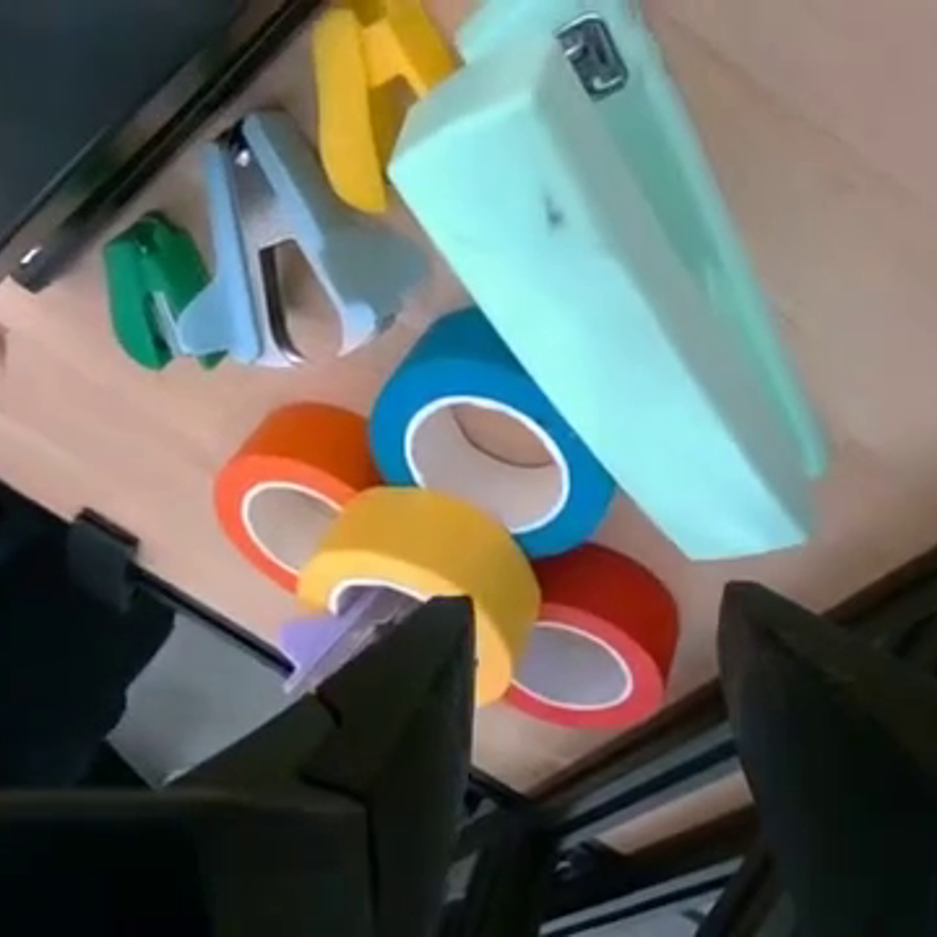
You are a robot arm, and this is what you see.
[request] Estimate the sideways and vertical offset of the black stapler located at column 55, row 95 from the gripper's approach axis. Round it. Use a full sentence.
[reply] Aligning the claw with the black stapler located at column 55, row 95 in the gripper frame takes 0.09 metres to the left and 0.07 metres up.
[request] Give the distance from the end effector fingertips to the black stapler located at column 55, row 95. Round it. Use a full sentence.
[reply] Right now, the black stapler located at column 55, row 95 is 0.13 metres from the gripper tips.
